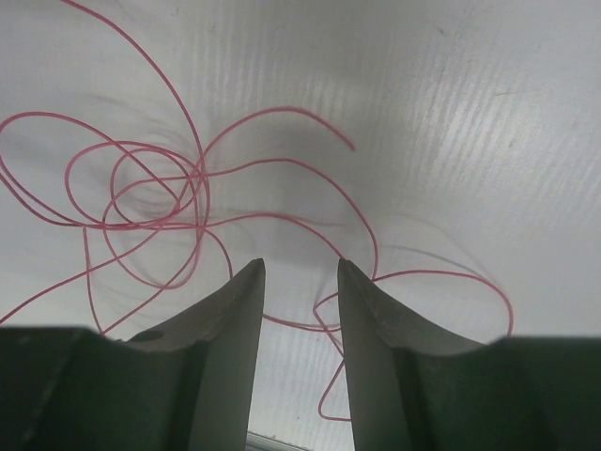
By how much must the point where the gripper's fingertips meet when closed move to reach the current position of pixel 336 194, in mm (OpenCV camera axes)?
(16, -31, 16)

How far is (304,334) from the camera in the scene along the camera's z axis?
0.191 meters

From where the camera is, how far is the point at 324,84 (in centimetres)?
15.2

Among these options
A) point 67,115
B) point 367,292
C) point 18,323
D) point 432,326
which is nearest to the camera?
point 432,326

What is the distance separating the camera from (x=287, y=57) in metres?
0.151

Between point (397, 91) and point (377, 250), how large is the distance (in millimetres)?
69

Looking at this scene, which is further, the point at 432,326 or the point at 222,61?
the point at 222,61

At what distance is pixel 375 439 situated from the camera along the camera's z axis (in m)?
0.080

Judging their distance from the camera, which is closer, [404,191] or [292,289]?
[404,191]

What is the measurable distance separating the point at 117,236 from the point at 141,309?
0.044 meters

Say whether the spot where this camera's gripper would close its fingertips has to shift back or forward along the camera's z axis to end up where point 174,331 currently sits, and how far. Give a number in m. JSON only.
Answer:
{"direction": "back", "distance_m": 0.071}

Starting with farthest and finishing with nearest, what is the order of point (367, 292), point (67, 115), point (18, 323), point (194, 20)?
point (18, 323)
point (67, 115)
point (194, 20)
point (367, 292)

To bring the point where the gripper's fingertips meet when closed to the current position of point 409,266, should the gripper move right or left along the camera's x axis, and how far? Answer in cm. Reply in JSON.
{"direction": "right", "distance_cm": 5.1}

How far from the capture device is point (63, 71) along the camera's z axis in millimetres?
166

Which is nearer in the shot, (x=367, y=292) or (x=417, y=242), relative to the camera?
(x=367, y=292)

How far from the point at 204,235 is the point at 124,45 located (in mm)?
91

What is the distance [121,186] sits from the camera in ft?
0.590

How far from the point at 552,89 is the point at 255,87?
118 millimetres

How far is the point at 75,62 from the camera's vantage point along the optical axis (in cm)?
16.4

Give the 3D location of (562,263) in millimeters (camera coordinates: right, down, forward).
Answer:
(115, 18, 161)

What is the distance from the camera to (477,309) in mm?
173

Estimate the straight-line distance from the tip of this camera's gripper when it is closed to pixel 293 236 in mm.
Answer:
28

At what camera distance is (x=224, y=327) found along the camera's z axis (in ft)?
0.266

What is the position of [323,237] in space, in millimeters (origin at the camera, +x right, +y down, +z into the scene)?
(9, 6, 172)

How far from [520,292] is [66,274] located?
236 mm

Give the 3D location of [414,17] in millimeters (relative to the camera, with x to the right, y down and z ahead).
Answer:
(43, -79, 140)
